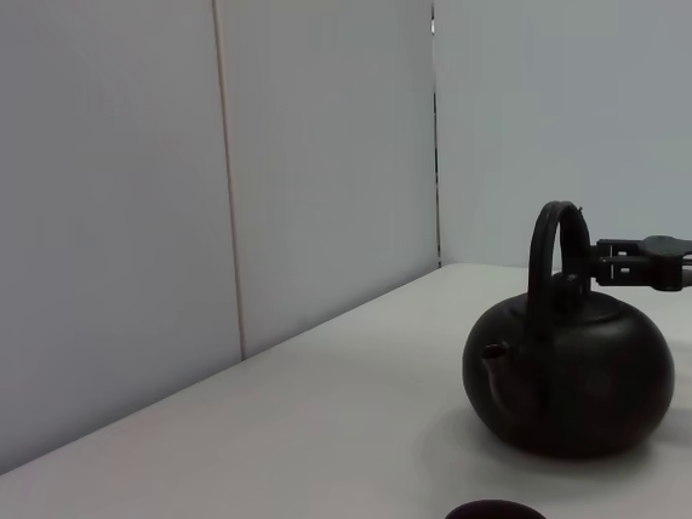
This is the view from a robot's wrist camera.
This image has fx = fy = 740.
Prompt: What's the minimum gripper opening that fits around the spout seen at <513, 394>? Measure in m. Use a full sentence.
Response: A grasp on the spout seen at <513, 394> requires a jaw opening of about 0.020 m.

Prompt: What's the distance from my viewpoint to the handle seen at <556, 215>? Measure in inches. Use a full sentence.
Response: In camera coordinates, the handle seen at <556, 215> has a depth of 18.3 in.

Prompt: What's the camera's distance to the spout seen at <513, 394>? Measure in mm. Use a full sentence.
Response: The camera sees the spout seen at <513, 394> at a depth of 428 mm.

